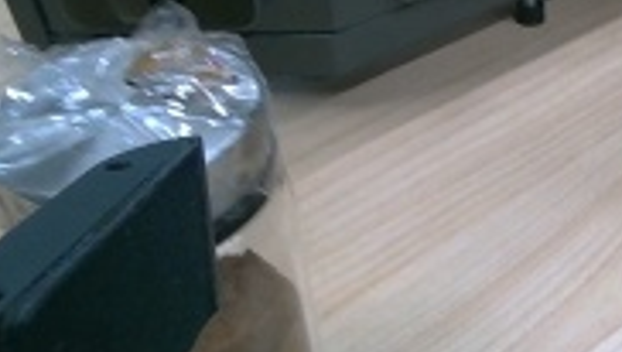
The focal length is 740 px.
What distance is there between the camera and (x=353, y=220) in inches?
11.02

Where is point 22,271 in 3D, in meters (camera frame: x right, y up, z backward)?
(-0.025, -0.008, -0.074)

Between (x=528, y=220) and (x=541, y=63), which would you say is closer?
(x=528, y=220)

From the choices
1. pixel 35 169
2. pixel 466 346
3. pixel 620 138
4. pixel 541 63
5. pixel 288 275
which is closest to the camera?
pixel 35 169

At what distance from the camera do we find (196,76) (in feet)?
0.555

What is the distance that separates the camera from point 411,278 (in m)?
0.253

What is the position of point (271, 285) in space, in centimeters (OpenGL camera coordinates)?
(-0.8, -2.5, -17.9)

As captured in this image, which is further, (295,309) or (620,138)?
(620,138)

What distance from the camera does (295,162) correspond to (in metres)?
0.314

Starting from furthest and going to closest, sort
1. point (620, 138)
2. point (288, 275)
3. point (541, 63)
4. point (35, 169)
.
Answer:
point (541, 63)
point (620, 138)
point (288, 275)
point (35, 169)

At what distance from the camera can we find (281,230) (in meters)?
0.178

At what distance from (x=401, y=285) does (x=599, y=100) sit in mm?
144

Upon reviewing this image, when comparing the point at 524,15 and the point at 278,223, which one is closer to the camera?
the point at 278,223

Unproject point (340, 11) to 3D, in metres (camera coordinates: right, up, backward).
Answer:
(0.013, 0.071, -0.322)

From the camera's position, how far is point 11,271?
0.074m

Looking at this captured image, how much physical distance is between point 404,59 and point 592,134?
0.107 metres

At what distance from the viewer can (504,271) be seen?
25.0 cm

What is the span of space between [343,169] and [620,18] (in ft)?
0.649

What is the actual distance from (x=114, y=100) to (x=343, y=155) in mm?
156

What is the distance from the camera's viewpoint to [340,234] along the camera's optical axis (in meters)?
0.275

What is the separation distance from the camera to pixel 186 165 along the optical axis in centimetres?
9.5

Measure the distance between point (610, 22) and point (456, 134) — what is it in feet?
0.461

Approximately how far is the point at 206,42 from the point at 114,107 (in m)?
0.026
